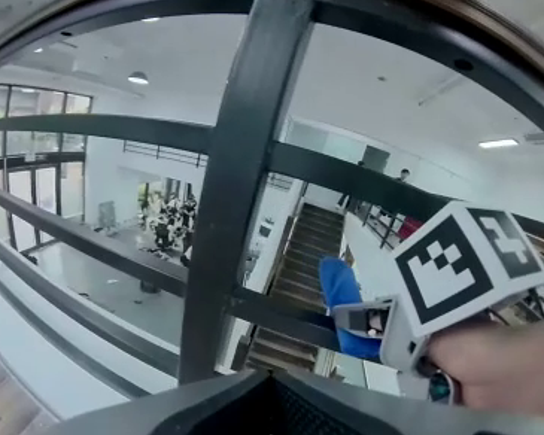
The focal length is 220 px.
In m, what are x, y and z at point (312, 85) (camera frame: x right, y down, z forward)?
(1.028, -3.440, 5.541)

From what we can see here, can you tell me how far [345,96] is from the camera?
544.4 centimetres

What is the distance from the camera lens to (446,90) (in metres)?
3.734

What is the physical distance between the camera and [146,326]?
12.312 feet

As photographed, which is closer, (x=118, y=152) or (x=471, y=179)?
(x=471, y=179)

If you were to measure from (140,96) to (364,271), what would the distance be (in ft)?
27.287

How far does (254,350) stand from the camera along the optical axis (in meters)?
3.495

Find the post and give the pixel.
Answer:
(234,175)

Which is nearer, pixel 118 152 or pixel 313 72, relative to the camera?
pixel 313 72

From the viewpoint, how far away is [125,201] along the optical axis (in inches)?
307.93

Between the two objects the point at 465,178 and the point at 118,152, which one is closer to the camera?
the point at 465,178

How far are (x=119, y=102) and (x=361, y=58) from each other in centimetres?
701.9

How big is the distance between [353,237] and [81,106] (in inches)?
323.62

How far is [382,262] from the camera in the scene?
2.700 metres

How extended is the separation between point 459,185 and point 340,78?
4.177 meters

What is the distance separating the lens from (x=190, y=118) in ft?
21.475

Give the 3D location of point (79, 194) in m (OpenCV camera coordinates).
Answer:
(-6.127, -0.971, 5.983)

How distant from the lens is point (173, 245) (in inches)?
264.58

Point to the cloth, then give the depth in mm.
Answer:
[339,280], 279 mm
